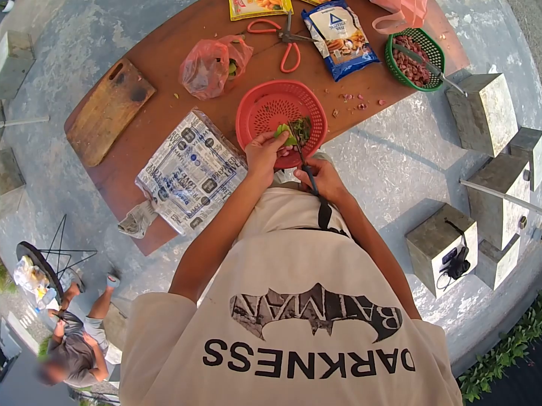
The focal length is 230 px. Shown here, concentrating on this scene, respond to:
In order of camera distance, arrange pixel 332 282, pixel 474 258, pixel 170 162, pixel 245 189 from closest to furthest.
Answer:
1. pixel 332 282
2. pixel 245 189
3. pixel 170 162
4. pixel 474 258

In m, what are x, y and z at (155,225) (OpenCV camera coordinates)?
(-0.383, 0.076, 0.693)

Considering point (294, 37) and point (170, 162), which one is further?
point (170, 162)

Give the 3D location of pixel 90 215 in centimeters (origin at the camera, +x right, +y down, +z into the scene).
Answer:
(-146.1, 10.0, 143.2)

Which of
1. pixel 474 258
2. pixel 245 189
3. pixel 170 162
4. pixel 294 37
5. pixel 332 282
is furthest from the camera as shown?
pixel 474 258

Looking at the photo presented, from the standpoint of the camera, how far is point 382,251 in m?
0.412

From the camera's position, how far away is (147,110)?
58.3 centimetres

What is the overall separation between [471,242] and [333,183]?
5.328ft

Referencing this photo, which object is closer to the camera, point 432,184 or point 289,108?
point 289,108

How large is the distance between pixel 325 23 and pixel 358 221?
0.534 m

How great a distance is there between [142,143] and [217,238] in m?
0.433

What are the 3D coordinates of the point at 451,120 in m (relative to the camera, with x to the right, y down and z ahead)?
(1.442, -0.662, 1.322)

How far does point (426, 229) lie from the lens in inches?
59.23

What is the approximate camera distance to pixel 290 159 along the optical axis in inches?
24.95

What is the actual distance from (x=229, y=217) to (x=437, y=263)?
1.594 m

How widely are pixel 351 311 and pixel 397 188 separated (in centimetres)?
152.6

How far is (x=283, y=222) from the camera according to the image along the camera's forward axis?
409 mm

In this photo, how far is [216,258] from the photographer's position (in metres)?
0.406

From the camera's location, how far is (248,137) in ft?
2.036

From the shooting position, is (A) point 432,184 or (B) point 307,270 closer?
(B) point 307,270

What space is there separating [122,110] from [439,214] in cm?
211.6

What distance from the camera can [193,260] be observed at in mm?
407

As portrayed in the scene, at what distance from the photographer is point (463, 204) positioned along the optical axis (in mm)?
1611
